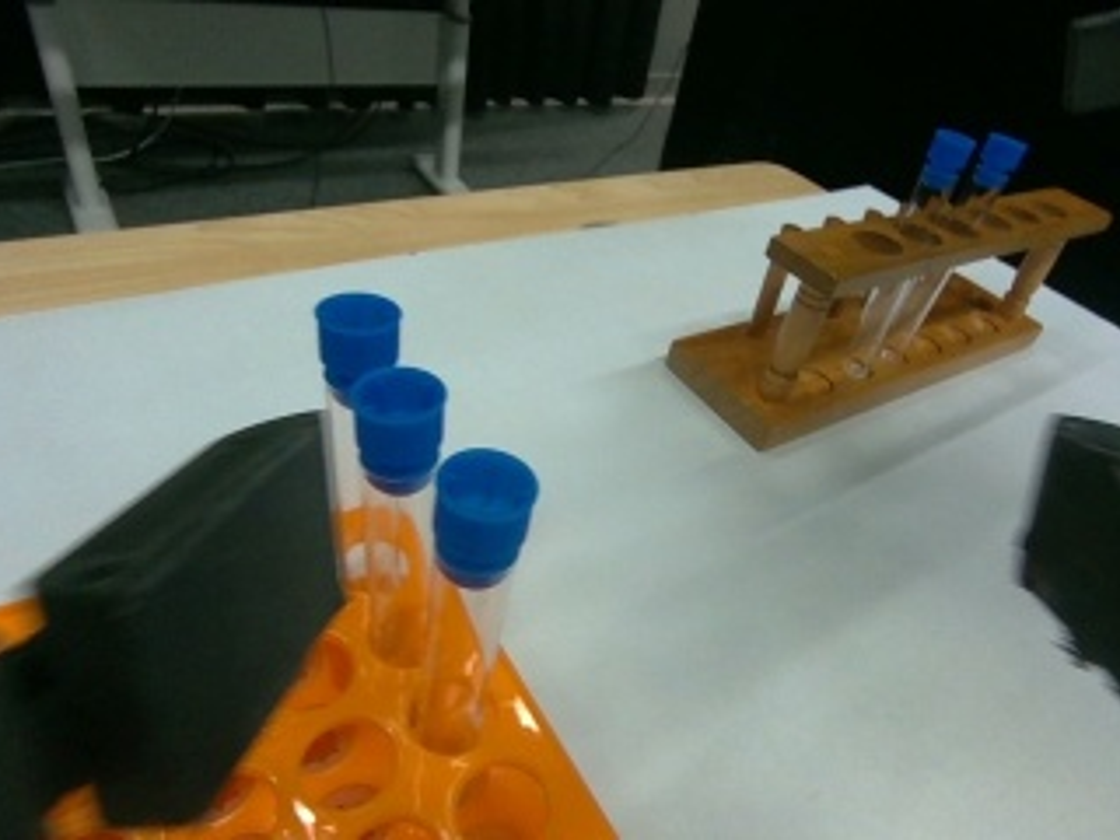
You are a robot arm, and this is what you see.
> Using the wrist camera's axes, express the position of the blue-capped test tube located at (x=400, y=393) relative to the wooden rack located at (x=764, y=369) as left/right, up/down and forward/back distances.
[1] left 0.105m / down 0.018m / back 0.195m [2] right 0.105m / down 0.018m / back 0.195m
[1]
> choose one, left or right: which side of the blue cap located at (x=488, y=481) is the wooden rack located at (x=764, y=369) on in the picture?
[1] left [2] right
[2]
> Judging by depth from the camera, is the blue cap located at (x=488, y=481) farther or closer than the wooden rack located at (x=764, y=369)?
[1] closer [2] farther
[1]
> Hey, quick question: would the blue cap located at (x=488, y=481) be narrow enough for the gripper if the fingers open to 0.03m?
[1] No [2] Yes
[2]
